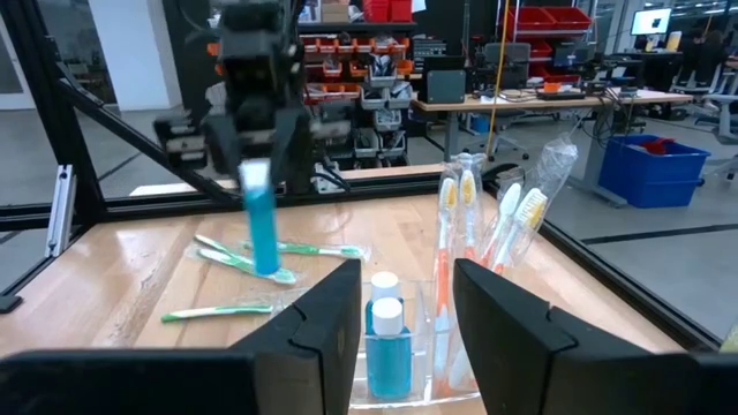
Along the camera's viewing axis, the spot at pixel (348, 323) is 3.2 in out.
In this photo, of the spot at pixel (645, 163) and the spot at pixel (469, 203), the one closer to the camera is the spot at pixel (469, 203).
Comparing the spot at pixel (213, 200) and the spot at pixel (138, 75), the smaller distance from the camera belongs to the spot at pixel (213, 200).
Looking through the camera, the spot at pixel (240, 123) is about 13.6 in away.
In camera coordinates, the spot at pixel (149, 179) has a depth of 121.9 in.
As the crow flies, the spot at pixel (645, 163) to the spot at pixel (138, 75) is 218.1 in.
